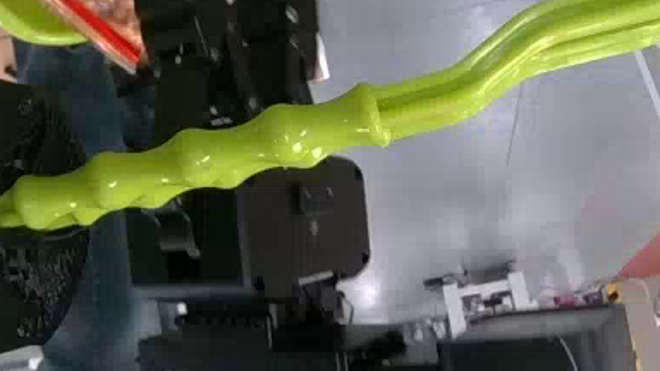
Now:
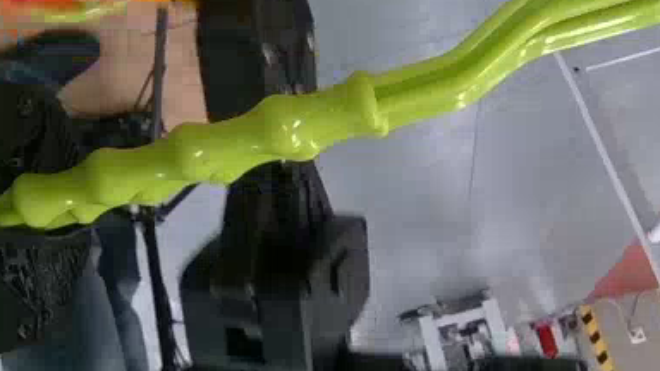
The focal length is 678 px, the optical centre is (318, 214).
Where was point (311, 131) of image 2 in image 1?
moved
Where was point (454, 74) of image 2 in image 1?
moved
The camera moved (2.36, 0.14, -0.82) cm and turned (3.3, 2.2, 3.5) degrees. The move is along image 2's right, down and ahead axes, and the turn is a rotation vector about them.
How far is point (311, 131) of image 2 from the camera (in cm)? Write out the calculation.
Same point in image 1: it moved, so can't triangulate
Estimated depth ≈ 14.2 cm
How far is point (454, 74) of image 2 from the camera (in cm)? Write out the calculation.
Same point in image 1: it moved, so can't triangulate
Estimated depth ≈ 14.2 cm
